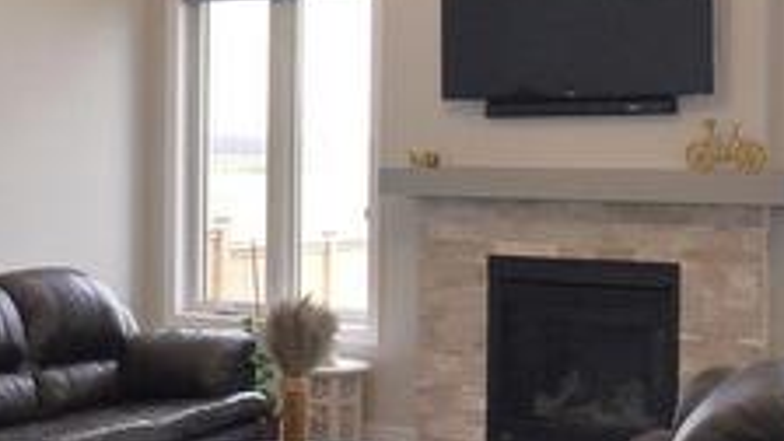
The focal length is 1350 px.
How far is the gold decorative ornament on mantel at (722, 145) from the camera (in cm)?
582.8
